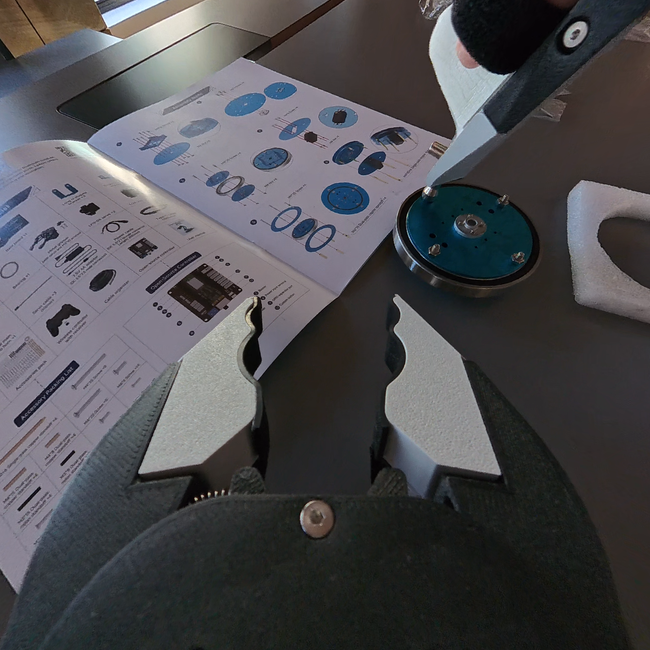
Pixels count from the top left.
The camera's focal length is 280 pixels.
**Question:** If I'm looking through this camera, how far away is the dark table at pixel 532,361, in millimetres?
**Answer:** about 172 mm

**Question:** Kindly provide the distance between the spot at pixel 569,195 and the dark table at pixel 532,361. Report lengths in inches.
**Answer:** about 6.4 in

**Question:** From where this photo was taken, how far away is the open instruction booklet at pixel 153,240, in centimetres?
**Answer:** about 19.1 cm

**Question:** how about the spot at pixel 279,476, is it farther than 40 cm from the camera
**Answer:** nope

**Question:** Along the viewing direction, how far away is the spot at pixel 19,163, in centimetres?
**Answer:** about 21.8 cm

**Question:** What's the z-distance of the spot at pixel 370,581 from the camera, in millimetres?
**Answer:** about 43 mm

